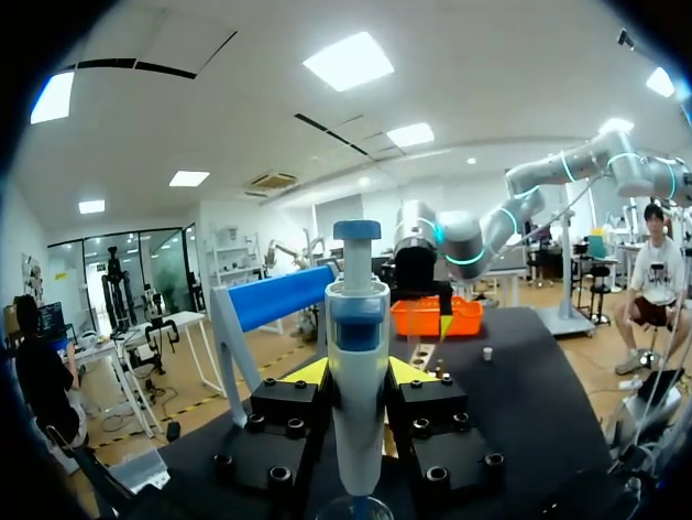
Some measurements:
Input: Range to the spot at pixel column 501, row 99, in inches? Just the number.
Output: 71.5
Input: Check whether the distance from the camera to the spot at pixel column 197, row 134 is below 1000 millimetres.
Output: No.
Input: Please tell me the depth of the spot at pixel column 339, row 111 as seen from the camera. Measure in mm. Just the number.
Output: 2301
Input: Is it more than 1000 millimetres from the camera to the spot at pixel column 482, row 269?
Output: No.
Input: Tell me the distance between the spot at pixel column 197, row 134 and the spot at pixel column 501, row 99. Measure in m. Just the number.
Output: 3.562
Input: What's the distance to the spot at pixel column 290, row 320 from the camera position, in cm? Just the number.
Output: 388.1
